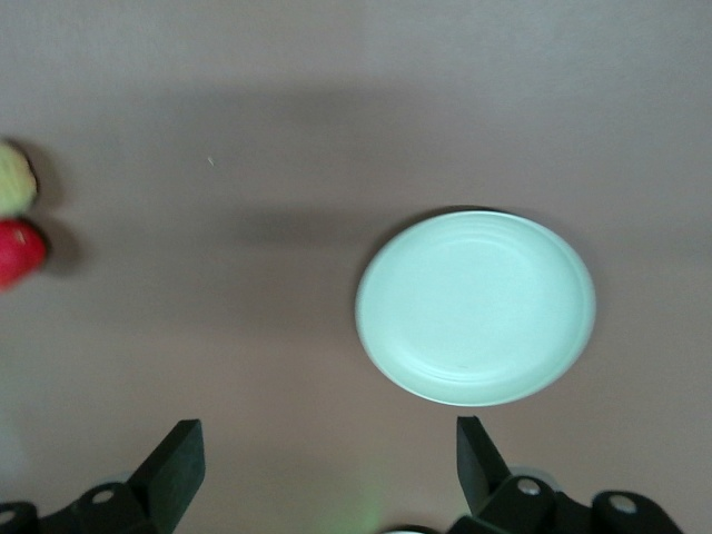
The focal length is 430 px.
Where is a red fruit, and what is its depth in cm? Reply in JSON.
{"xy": [23, 247], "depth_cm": 44.5}
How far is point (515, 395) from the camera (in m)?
0.461
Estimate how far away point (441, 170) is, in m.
0.394
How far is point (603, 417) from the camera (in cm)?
48.8
